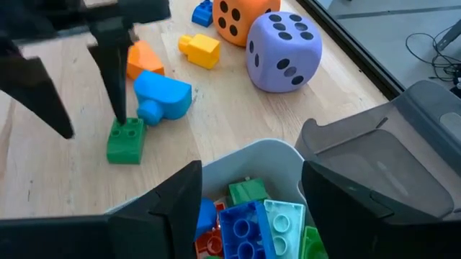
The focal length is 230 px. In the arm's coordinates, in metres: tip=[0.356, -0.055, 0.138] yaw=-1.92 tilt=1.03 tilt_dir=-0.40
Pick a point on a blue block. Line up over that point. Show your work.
Blue block: at (245, 231)
Spot straight below the gripper: (237, 221)
Gap right in the picture ~ 0.006 m
Gap up in the picture ~ -0.006 m
Picture right, in the arm's axes = (cos(yaw), sin(yaw)) = (cos(-1.92), sin(-1.92)) = (-0.342, -0.940)
Picture up, in the arm's axes = (-sin(yaw), cos(yaw)) = (0.940, -0.342)
Move = gap right * picture right + gap up * picture up = 0.006 * (-0.342, -0.940) + (-0.006) * (0.940, -0.342) = (-0.008, -0.004) m
New position = tip + move = (0.356, -0.055) + (-0.008, -0.004) = (0.348, -0.059) m
Length of the move = sqrt((-0.008)**2 + (-0.004)**2) = 0.009 m
Already lined up (within 0.02 m)? 0.009 < 0.02, so yes
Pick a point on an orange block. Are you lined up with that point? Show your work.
Orange block: at (142, 58)
Spot straight below the gripper: (237, 221)
Gap right in the picture ~ -0.115 m
Gap up in the picture ~ 0.200 m
Picture right, in the arm's axes = (cos(yaw), sin(yaw)) = (cos(-1.92), sin(-1.92)) = (-0.342, -0.940)
Picture up, in the arm's axes = (-sin(yaw), cos(yaw)) = (0.940, -0.342)
Move = gap right * picture right + gap up * picture up = -0.115 * (-0.342, -0.940) + 0.200 * (0.940, -0.342) = (0.227, 0.040) m
New position = tip + move = (0.356, -0.055) + (0.227, 0.040) = (0.583, -0.015) m
Length of the move = sqrt(0.227**2 + 0.040**2) = 0.230 m
Lined up (within 0.02 m)? 0.230 >= 0.02, so no
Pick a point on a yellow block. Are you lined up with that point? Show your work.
Yellow block: at (199, 46)
Spot straight below the gripper: (237, 221)
Gap right in the picture ~ -0.048 m
Gap up in the picture ~ 0.235 m
Picture right, in the arm's axes = (cos(yaw), sin(yaw)) = (cos(-1.92), sin(-1.92)) = (-0.342, -0.940)
Picture up, in the arm's axes = (-sin(yaw), cos(yaw)) = (0.940, -0.342)
Move = gap right * picture right + gap up * picture up = -0.048 * (-0.342, -0.940) + 0.235 * (0.940, -0.342) = (0.237, -0.035) m
New position = tip + move = (0.356, -0.055) + (0.237, -0.035) = (0.593, -0.090) m
Length of the move = sqrt(0.237**2 + (-0.035)**2) = 0.240 m
Lined up (within 0.02 m)? 0.240 >= 0.02, so no
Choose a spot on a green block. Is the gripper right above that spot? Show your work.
Green block: at (125, 142)
Spot straight below the gripper: (237, 221)
Gap right in the picture ~ -0.109 m
Gap up in the picture ~ 0.083 m
Picture right, in the arm's axes = (cos(yaw), sin(yaw)) = (cos(-1.92), sin(-1.92)) = (-0.342, -0.940)
Picture up, in the arm's axes = (-sin(yaw), cos(yaw)) = (0.940, -0.342)
Move = gap right * picture right + gap up * picture up = -0.109 * (-0.342, -0.940) + 0.083 * (0.940, -0.342) = (0.115, 0.074) m
New position = tip + move = (0.356, -0.055) + (0.115, 0.074) = (0.471, 0.019) m
Length of the move = sqrt(0.115**2 + 0.074**2) = 0.137 m
Lined up (within 0.02 m)? 0.137 >= 0.02, so no
